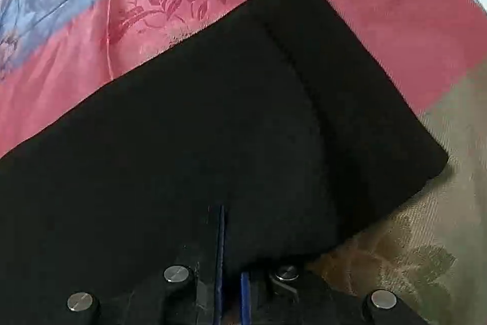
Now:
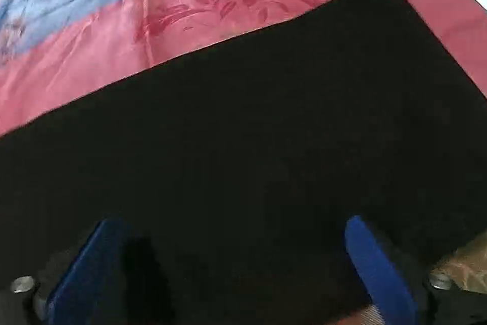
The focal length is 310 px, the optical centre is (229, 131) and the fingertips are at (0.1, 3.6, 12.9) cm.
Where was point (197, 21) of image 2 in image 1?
[148, 23]
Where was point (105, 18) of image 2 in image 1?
[78, 28]
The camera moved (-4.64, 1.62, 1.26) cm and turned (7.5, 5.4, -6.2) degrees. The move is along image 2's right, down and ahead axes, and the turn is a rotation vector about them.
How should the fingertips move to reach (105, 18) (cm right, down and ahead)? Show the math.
Same point in image 1: (78, 28)
Lens distortion: too large to triangulate
Estimated depth ≈ 22.5 cm
Right of the camera ≈ -10.0 cm
Down from the camera ≈ -9.1 cm
From the fingertips = (right, down, depth) - fingertips = (-10.0, -9.1, 22.5) - (0.1, 3.6, 12.9) = (-10.1, -12.7, 9.6) cm
Between the fingers? no
